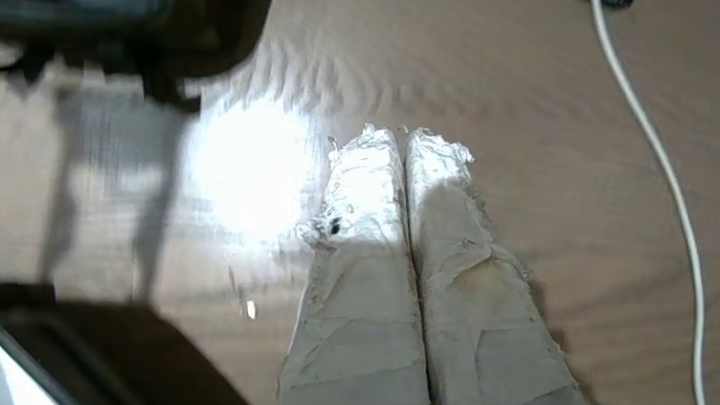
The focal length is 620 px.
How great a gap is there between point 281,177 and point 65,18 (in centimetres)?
24.4

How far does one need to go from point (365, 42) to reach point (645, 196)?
32.4 centimetres

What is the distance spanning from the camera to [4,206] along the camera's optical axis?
61.3cm

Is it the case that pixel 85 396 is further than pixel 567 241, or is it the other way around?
pixel 567 241

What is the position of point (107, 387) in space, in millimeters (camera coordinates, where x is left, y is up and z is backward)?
(175, -128, -420)

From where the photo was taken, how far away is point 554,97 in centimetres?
62.2

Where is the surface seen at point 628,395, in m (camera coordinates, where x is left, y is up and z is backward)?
(-0.268, -0.193, -0.613)

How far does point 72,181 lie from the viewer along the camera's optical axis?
615 millimetres

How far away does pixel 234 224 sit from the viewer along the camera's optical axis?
0.616 metres

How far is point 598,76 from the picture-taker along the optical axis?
0.623m

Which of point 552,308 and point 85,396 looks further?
point 552,308

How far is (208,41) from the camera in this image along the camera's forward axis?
22.65 inches

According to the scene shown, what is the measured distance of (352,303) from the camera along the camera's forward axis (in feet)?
0.247

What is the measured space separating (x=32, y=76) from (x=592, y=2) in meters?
0.583

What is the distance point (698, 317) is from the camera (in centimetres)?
61.4

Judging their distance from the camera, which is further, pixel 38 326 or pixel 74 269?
pixel 74 269

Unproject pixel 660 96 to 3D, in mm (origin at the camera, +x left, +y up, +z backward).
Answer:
(-306, 109, -621)

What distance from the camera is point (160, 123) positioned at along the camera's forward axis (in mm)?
619

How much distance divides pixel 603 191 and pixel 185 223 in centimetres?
42.4

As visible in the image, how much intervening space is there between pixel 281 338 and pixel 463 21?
37.2cm

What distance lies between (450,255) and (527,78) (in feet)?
1.900
